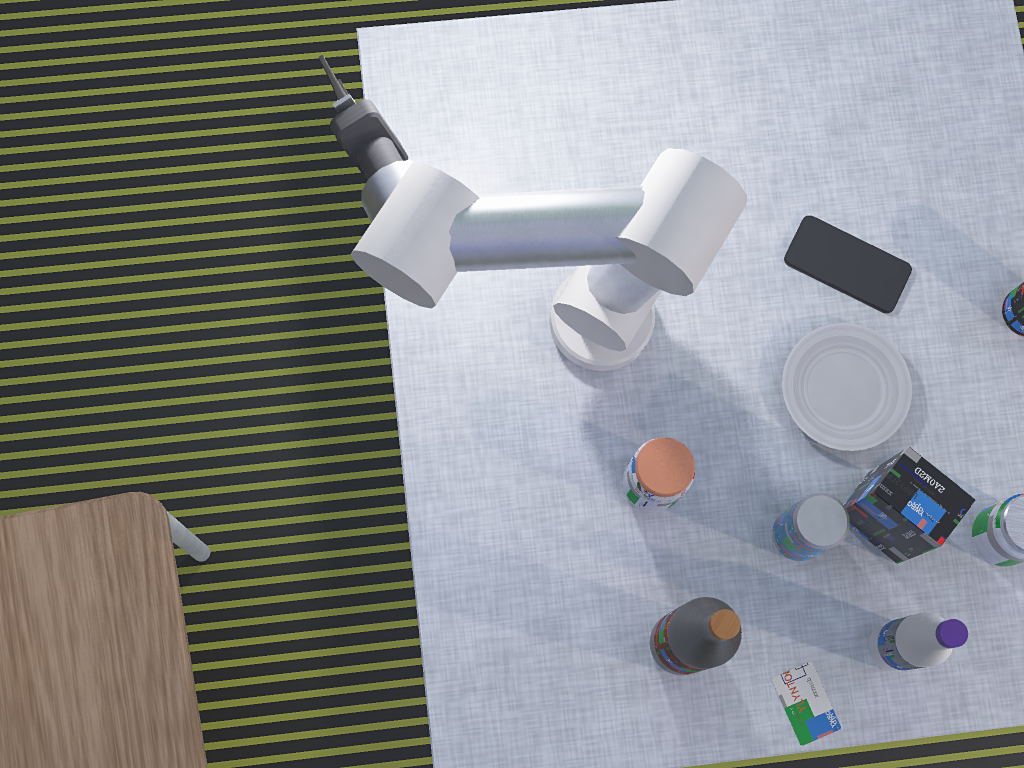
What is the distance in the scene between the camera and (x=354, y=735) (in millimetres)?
2443

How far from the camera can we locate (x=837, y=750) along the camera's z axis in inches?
97.31

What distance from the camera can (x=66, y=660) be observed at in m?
2.00

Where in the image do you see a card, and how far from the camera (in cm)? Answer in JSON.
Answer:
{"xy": [806, 703], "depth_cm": 186.6}

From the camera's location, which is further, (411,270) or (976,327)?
(976,327)

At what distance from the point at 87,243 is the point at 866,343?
1331mm

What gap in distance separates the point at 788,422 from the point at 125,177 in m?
1.27

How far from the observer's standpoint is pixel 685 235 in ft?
4.87

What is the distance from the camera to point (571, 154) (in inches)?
79.16

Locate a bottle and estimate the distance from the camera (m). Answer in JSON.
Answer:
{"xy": [915, 641], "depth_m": 1.728}

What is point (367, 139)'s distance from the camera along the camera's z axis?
1.60m

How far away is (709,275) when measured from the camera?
6.504 feet

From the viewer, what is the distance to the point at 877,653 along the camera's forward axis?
1.85m

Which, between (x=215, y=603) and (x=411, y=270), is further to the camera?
(x=215, y=603)

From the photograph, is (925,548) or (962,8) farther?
(962,8)

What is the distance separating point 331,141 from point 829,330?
3.467 feet

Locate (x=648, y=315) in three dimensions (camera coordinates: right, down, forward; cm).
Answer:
(16.8, -8.4, 193.0)

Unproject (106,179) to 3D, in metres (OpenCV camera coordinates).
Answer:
(-0.681, -0.344, 2.630)

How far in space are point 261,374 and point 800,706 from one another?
1105 millimetres
